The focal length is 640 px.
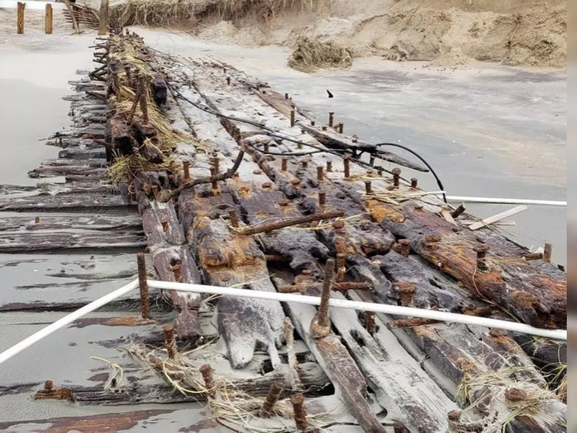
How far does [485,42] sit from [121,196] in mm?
17089

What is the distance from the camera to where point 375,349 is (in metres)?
2.61

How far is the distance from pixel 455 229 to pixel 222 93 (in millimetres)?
6339

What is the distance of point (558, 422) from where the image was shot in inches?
81.6

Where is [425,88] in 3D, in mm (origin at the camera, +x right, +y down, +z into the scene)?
(3261, -3033, 15321)

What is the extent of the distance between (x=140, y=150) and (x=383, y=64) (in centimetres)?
1587

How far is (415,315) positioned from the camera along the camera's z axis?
2633 mm

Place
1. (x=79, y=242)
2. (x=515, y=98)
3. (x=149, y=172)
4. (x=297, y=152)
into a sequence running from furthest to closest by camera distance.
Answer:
(x=515, y=98) → (x=297, y=152) → (x=149, y=172) → (x=79, y=242)

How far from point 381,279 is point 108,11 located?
26919 millimetres

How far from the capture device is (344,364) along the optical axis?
2445 mm

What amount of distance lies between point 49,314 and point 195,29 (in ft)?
91.6

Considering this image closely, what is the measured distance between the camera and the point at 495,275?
3.05 metres

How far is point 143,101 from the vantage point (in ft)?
18.7

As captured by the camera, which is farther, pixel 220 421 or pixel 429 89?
pixel 429 89

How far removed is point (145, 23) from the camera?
95.8ft

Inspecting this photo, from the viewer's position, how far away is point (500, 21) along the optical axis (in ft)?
66.1

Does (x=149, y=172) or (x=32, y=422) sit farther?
(x=149, y=172)

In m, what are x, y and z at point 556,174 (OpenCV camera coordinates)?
(3.33, -0.53, 8.02)

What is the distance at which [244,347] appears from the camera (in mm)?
2611

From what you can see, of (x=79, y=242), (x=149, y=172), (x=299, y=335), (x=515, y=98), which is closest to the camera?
(x=299, y=335)

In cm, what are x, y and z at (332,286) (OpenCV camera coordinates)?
(20, 33, 301)

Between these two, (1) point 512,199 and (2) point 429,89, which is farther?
(2) point 429,89

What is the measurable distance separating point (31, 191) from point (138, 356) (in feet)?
11.1
